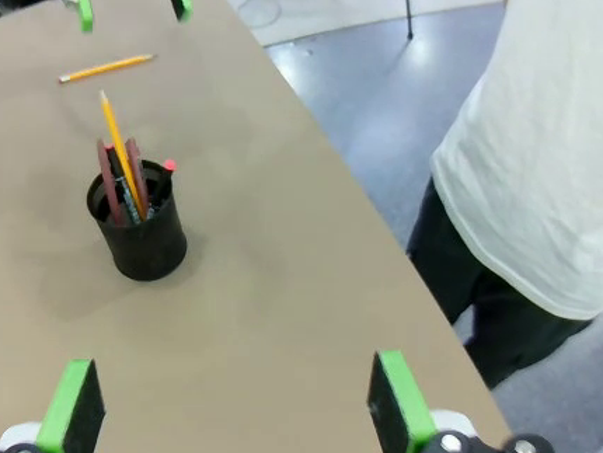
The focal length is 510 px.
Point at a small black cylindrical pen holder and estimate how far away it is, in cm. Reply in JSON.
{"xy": [147, 248], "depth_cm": 48.1}
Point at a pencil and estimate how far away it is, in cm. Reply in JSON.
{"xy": [147, 56], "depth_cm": 76.2}
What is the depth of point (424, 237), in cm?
78.1
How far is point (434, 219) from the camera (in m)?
0.742
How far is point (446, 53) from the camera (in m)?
2.235
